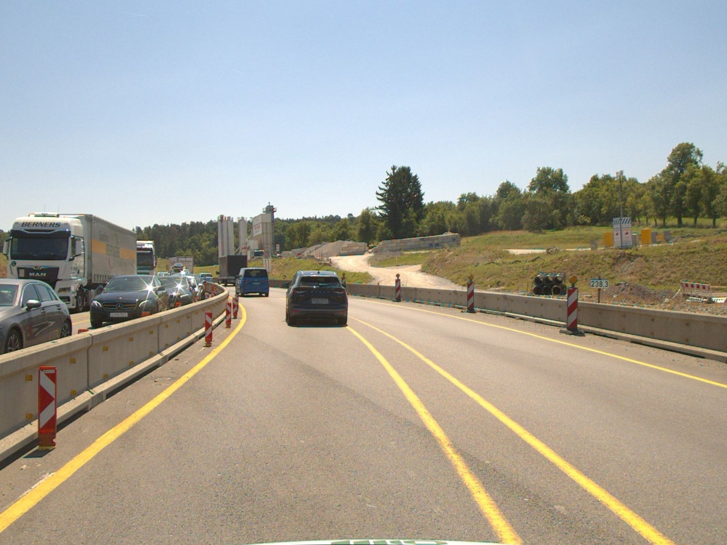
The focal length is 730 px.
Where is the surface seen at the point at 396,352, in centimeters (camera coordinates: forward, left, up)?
(1456, -65, -151)

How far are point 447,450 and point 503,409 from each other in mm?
2223

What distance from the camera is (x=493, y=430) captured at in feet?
23.8

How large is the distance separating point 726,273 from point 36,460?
179 feet

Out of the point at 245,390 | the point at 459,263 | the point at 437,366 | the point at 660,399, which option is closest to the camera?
the point at 660,399

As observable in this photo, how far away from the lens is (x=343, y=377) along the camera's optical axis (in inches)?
434

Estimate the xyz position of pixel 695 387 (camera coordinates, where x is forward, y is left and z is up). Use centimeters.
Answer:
(1031, -463, -152)

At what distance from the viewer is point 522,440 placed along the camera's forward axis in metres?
6.86

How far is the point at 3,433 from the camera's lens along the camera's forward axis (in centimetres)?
605

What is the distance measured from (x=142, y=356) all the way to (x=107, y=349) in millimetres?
2300

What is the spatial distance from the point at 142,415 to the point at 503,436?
12.8 feet

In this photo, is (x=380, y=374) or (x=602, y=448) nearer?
(x=602, y=448)

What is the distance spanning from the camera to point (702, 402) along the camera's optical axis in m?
9.07

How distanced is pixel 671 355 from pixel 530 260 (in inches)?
2383

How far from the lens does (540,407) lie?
8.61 metres

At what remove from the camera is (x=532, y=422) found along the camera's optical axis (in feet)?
25.6

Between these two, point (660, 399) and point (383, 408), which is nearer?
point (383, 408)

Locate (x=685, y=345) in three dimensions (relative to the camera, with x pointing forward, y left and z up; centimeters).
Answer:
(1491, -648, -140)

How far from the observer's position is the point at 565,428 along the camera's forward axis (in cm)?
742

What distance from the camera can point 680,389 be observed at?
10090mm

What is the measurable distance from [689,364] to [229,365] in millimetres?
7912

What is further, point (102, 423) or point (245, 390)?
point (245, 390)

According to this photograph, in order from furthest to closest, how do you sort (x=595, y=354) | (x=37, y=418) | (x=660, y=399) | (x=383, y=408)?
(x=595, y=354) > (x=660, y=399) > (x=383, y=408) > (x=37, y=418)
